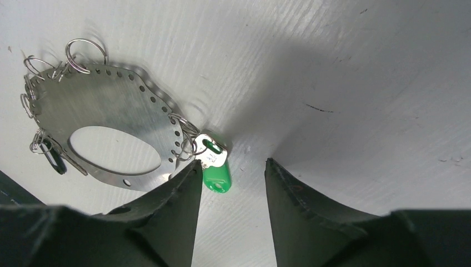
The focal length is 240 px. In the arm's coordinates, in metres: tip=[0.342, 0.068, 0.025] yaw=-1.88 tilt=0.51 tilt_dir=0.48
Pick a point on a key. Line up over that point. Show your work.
Key: pixel (213, 156)
Spot straight below the gripper: (240, 153)
Error right in the image ≈ -0.017 m
Error up in the image ≈ -0.002 m
Image right, in the arm's axes = (cos(yaw), sin(yaw)) = (cos(-1.88), sin(-1.88)) = (-0.304, -0.953)
Image up, in the arm's axes = (-sin(yaw), cos(yaw)) = (0.953, -0.304)
Move = error right × image right + error up × image up = -0.017 × (-0.304, -0.953) + (-0.002) × (0.953, -0.304) = (0.003, 0.017) m
Target = tip + move = (0.342, 0.068) + (0.003, 0.017) = (0.345, 0.085) m
Length of the move = √(0.003² + 0.017²) = 0.017 m
Already lined up (within 0.02 m)? 0.017 < 0.02, so yes
